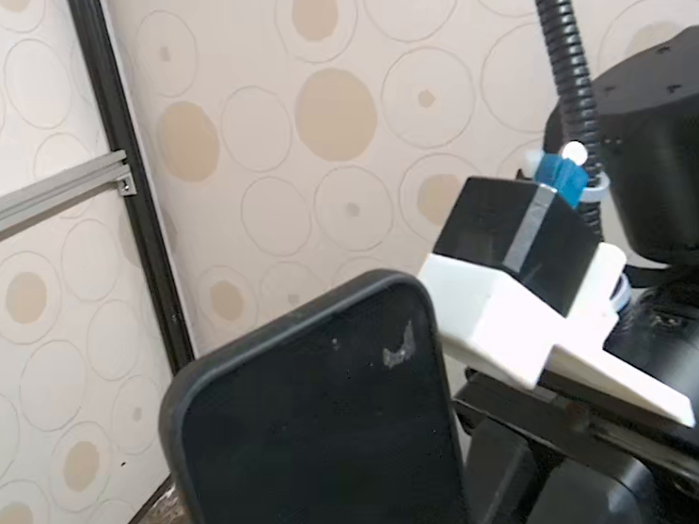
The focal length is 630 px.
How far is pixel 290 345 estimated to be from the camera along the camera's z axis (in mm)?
147

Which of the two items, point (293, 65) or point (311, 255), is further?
point (311, 255)

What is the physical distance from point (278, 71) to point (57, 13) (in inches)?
12.20

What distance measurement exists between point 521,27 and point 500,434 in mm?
525

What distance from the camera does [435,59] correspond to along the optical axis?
0.692 metres

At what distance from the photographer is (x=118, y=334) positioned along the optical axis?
866mm

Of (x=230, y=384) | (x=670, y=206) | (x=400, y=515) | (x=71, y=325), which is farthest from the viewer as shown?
(x=71, y=325)

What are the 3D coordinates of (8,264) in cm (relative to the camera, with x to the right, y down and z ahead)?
(-40.4, 0.3, 70.8)

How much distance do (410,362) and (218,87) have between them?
2.287ft

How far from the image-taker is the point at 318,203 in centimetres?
80.3

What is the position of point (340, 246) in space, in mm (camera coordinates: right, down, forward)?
(-16, -20, 814)

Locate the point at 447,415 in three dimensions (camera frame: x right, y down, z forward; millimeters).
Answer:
(25, 38, 176)

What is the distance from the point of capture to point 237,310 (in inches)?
36.04

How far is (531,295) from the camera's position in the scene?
0.169 meters

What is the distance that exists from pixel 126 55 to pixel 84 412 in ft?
1.487

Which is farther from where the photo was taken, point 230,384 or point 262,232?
point 262,232

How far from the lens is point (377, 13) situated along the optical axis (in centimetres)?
69.4

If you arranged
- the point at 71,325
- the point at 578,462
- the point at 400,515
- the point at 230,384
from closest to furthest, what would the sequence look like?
1. the point at 230,384
2. the point at 400,515
3. the point at 578,462
4. the point at 71,325

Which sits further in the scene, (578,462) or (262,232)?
(262,232)

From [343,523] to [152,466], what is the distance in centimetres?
84.3

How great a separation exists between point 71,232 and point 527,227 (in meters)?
0.750

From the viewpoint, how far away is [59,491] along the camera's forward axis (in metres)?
0.768

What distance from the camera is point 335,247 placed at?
2.686 ft
